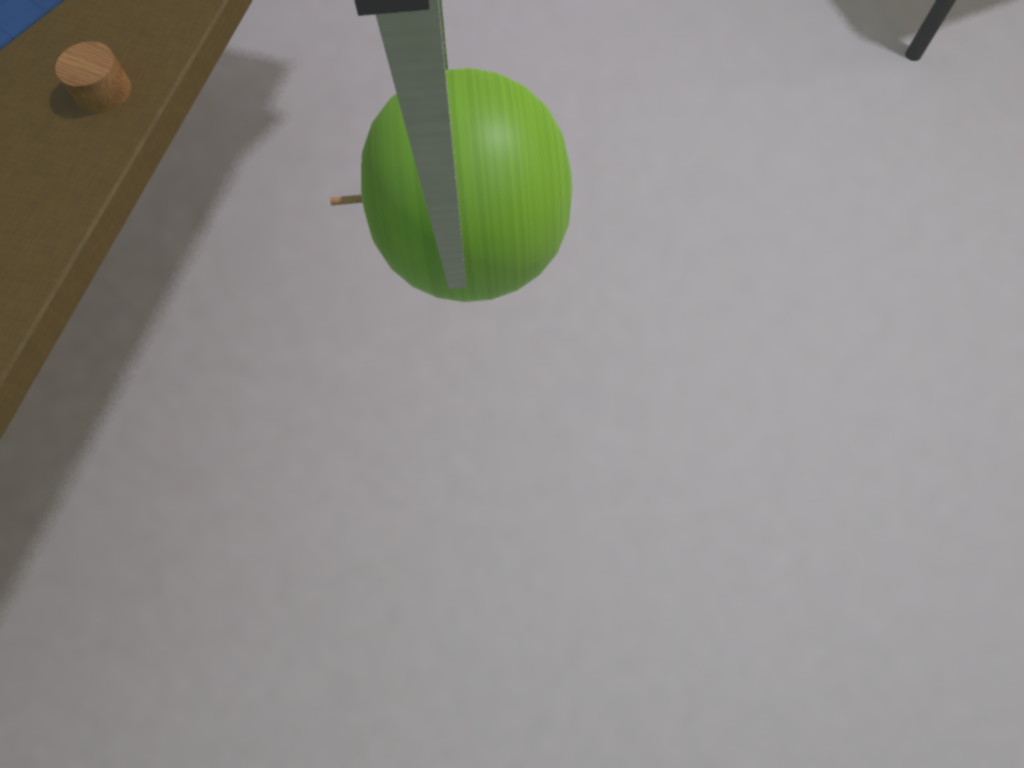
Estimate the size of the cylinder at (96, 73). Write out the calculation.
Real size: about 3.9 cm
Edge pixels: (71, 93), (116, 60)
Apparent size = sqrt((116 - 71)^2 + (93 - 60)^2) = 56 px
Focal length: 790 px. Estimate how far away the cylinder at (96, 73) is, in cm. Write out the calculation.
Distance from the camera = focal length * real size / apparent size = 790 * 3.9 / 56 = 55.0 cm
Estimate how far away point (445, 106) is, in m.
0.150
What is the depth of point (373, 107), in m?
1.356
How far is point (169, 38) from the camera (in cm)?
61.0
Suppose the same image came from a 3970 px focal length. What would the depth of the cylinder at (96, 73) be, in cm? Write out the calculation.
Distance from the camera = focal length * real size / apparent size = 3970 * 3.9 / 56 = 276.5 cm
